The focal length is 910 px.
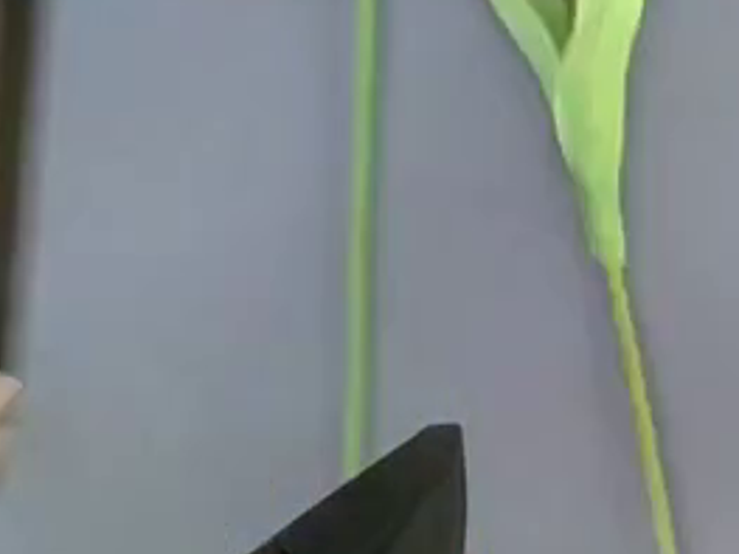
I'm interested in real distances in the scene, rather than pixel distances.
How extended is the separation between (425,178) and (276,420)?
83 mm

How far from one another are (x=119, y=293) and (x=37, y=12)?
85 mm

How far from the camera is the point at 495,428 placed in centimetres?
23.7

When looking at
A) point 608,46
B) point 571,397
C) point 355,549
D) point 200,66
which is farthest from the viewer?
point 200,66

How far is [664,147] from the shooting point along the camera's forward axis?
209 millimetres

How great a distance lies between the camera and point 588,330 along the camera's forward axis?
22.2cm

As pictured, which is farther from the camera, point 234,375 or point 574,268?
point 234,375

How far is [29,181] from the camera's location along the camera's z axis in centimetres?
30.3

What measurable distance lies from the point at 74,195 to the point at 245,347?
2.82 inches

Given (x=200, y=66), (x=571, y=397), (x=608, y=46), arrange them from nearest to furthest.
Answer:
(x=608, y=46) → (x=571, y=397) → (x=200, y=66)

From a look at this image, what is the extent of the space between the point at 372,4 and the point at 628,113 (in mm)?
72

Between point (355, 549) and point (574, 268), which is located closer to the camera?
point (355, 549)

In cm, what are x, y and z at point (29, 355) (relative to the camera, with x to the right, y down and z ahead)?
(-10.4, 2.5, 31.2)

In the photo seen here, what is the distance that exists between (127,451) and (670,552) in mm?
168

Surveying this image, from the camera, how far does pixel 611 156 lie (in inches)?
8.23

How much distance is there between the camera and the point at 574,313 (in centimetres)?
22.4

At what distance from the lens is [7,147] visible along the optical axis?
1.003 feet

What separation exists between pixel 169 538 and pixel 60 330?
72mm

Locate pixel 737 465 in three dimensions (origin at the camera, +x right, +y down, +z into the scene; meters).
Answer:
(0.089, 0.046, 0.207)

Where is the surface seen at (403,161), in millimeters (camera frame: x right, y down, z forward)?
(10, -30, 242)

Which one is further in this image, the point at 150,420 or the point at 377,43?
the point at 150,420

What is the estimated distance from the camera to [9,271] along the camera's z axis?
0.311 meters

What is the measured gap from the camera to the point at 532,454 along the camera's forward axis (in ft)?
0.764
